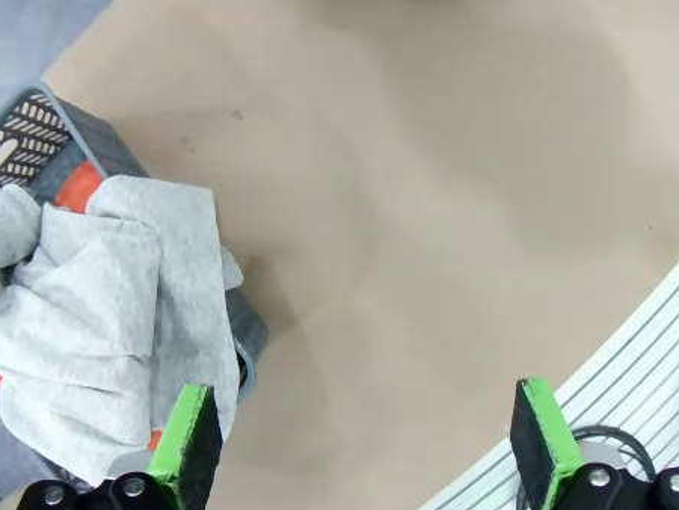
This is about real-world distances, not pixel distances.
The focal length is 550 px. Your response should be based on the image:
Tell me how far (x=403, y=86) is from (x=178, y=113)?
0.216 m

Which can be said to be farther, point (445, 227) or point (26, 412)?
point (445, 227)

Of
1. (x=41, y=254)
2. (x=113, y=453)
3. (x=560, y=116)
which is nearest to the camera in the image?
(x=113, y=453)

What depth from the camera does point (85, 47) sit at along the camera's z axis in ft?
1.630

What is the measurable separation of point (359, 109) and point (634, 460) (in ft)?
1.974

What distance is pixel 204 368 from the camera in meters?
0.383

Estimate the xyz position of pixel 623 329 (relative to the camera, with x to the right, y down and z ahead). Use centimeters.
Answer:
(36.8, 10.2, 63.8)

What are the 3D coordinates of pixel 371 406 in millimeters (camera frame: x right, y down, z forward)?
(31, 147, 513)

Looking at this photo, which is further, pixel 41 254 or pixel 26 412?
pixel 41 254

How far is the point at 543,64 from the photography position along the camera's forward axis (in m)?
0.478

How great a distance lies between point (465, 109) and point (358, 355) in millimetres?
251

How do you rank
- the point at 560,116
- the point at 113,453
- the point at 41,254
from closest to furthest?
the point at 113,453 < the point at 41,254 < the point at 560,116

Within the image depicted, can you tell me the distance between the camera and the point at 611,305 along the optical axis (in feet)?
1.623

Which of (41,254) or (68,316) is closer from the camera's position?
(68,316)

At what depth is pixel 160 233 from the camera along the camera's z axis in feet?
1.225

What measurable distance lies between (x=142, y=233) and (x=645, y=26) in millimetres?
516

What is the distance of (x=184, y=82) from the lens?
49.5 cm

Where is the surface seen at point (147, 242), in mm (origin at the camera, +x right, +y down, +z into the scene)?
(-132, -8, 359)

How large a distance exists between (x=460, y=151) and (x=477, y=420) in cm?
26.1

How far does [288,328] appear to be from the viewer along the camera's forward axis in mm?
510

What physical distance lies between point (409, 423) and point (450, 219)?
20.1 centimetres

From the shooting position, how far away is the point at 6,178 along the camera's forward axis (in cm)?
46.2

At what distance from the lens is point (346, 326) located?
1.665 feet
